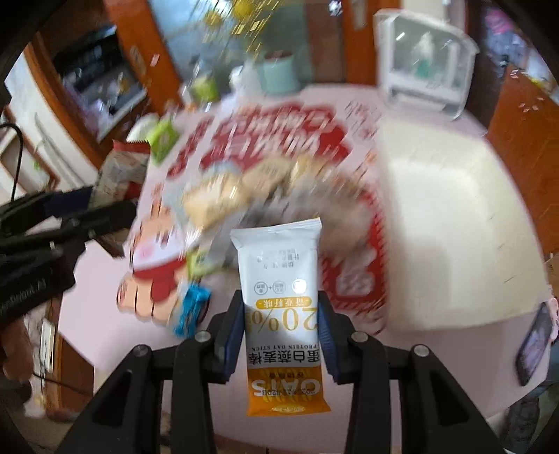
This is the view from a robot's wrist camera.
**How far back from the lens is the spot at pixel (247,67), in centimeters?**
47.7 cm

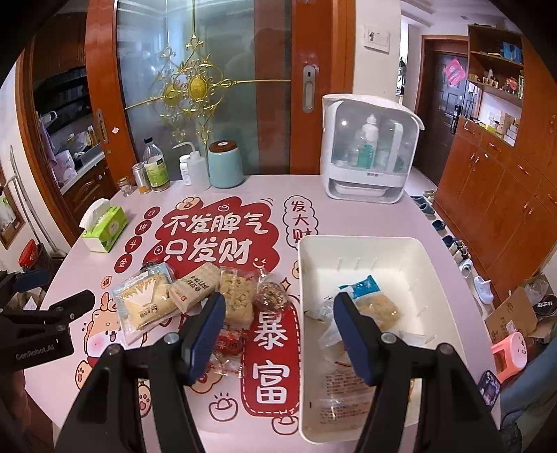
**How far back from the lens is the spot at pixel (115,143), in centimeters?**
59.9 cm

